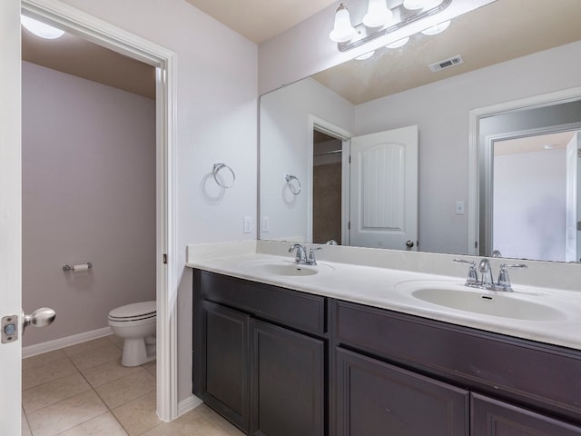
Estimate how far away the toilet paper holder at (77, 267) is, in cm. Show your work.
Edges: (62, 269), (92, 266)
True span ≈ 25.8 cm
Span in the image = sqrt((92 - 62)^2 + (269 - 266)^2) = 30 px
Focal length ≈ 300 px
Depth = focal length * true span / span in the image = 300 * 25.8 / 30 = 258.0 cm
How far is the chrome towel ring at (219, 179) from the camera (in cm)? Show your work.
Edges: (223, 163), (223, 188)
True span ≈ 16.1 cm
Span in the image = 188 - 163 = 25 px
Depth = focal length * true span / span in the image = 300 * 16.1 / 25 = 193.2 cm
